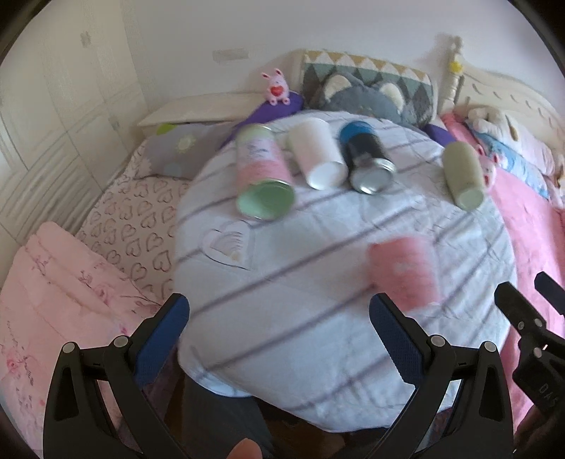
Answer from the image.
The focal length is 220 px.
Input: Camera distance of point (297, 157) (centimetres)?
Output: 27.4 cm
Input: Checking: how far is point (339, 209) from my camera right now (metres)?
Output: 0.259 m
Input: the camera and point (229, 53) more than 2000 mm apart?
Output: no
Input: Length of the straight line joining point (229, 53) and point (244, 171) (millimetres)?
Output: 1308 mm
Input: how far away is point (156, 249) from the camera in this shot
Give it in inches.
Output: 29.5 in
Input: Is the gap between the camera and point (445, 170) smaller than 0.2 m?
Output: no
